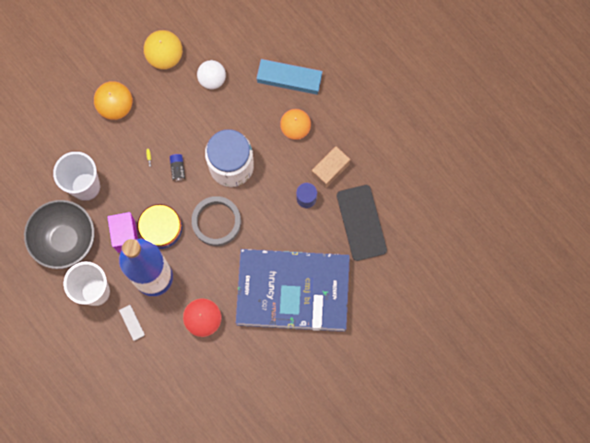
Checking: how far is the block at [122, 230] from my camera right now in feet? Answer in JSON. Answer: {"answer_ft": 6.8}
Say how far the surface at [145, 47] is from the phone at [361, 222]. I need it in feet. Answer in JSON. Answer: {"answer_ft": 1.8}
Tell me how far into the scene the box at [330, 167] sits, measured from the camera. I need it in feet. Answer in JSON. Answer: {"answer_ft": 6.9}
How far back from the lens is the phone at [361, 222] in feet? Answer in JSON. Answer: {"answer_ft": 7.0}
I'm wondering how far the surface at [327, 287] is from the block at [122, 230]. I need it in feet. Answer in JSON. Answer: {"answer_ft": 1.3}
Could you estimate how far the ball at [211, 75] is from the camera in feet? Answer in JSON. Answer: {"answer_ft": 7.0}
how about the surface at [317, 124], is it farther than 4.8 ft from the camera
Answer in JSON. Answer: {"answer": true}
